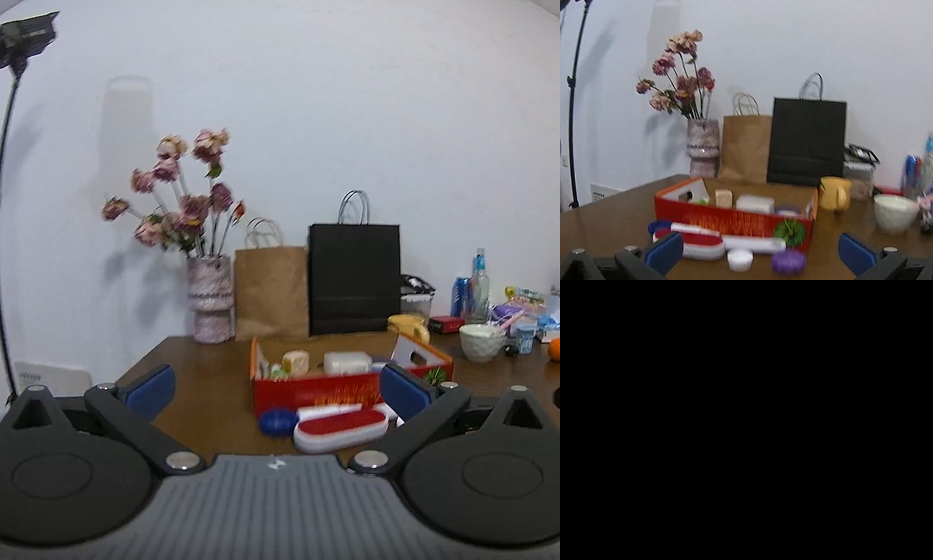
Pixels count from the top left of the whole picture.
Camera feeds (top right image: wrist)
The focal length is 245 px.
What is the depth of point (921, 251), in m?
0.422
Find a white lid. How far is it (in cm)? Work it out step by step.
Pixel: (740, 260)
Opposite edges: (727, 260), (753, 260)
Size in the image = 753 − 727 = 26 px
Real size ≈ 4.1 cm
Depth = focal length × real size / size in the image = 245 × 4.1 / 26 = 38.6 cm
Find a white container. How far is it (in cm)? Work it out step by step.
Pixel: (755, 204)
Opposite edges: (735, 201), (774, 206)
Size in the image = √((774 − 735)² + (206 − 201)²) = 39 px
Real size ≈ 9.3 cm
Depth = focal length × real size / size in the image = 245 × 9.3 / 39 = 58.4 cm
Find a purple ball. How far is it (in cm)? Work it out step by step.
Pixel: (789, 262)
Opposite edges: (771, 262), (806, 262)
Size in the image = 806 − 771 = 35 px
Real size ≈ 5.5 cm
Depth = focal length × real size / size in the image = 245 × 5.5 / 35 = 38.5 cm
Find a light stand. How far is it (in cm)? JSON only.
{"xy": [571, 104], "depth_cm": 81.8}
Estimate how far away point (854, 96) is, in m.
0.824
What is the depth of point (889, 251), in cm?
8.8
